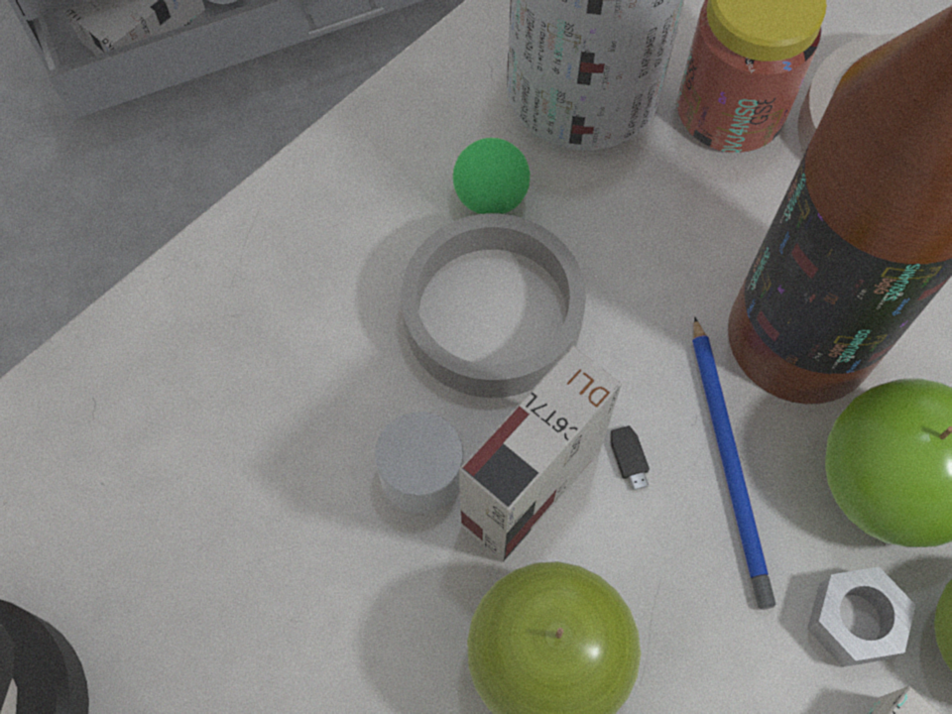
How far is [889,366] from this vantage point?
22.96 inches

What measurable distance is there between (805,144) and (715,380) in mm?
152

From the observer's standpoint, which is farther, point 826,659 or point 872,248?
point 826,659

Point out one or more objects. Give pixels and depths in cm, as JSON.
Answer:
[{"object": "ball", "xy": [491, 178], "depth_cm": 58.3}, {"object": "plug", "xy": [630, 456], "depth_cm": 55.9}]

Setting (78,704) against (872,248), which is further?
(78,704)

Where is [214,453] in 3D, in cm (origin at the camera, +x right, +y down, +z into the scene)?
(-12.8, 4.7, 56.5)

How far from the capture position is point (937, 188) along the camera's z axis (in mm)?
397

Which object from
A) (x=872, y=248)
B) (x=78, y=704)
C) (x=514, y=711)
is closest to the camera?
(x=872, y=248)

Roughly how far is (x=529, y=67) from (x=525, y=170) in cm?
5.1

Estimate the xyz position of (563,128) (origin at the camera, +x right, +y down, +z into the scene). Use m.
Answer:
(0.046, -0.121, 0.611)

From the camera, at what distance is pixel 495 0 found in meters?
0.673

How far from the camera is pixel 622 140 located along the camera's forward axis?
62.5 centimetres

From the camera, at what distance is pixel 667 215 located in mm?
617

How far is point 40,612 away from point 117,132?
1.348m

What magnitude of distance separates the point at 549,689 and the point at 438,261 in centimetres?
23.2

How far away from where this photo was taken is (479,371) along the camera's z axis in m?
0.556

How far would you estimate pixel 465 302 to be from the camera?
0.597 meters

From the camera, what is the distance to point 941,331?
59.1 centimetres
